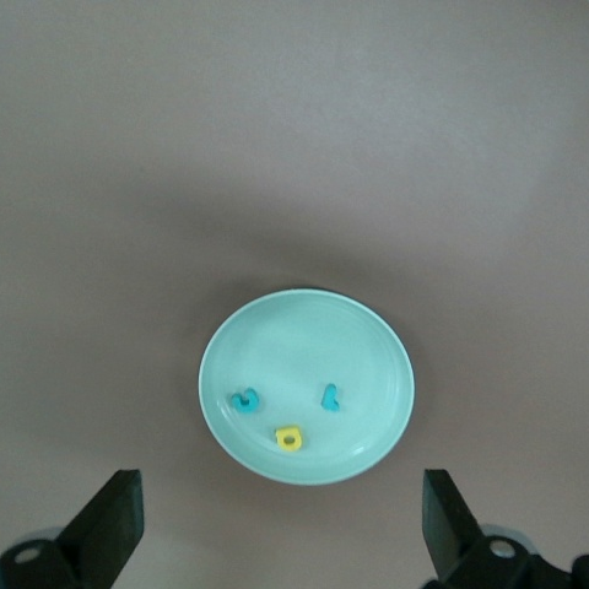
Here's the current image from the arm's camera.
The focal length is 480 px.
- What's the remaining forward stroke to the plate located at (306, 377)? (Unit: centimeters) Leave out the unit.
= 29.1
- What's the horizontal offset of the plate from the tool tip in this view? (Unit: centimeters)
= 0.2 right
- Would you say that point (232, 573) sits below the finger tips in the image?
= yes
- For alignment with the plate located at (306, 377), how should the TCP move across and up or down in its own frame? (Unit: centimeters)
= 0.2 right / 3.8 down
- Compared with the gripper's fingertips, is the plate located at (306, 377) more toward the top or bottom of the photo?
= top
